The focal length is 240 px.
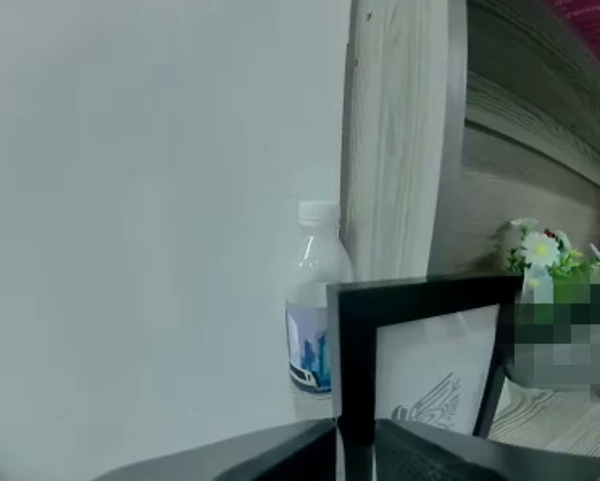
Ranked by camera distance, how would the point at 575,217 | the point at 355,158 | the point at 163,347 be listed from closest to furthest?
the point at 355,158 → the point at 163,347 → the point at 575,217

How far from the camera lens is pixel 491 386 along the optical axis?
0.318 feet

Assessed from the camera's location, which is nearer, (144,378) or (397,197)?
(397,197)

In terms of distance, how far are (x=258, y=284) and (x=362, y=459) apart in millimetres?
168

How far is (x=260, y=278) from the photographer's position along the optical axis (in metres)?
0.227

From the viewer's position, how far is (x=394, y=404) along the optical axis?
0.278 ft

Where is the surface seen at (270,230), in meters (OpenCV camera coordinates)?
(-0.026, -0.009, 0.222)

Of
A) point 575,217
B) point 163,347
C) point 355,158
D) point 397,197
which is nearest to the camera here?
point 397,197

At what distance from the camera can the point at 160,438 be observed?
9.66 inches

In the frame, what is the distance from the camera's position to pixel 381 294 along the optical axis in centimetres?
7.9

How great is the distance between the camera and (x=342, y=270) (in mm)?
194

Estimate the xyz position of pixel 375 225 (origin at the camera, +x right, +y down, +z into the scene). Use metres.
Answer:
(0.050, -0.012, 0.162)

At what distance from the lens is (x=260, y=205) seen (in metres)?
0.220

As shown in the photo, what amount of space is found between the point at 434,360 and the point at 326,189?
0.551 ft

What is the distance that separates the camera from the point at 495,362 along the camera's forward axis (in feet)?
0.320

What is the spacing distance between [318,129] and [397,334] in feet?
0.617

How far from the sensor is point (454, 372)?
9.2 cm

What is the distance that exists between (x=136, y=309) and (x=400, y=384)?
0.832 feet

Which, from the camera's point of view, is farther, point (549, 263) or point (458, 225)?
point (458, 225)

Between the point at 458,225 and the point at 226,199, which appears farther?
the point at 458,225

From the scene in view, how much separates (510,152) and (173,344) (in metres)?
0.450

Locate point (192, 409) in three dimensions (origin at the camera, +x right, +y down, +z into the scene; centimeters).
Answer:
(-13.8, 18.9, 24.4)

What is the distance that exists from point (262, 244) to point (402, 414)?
0.175m
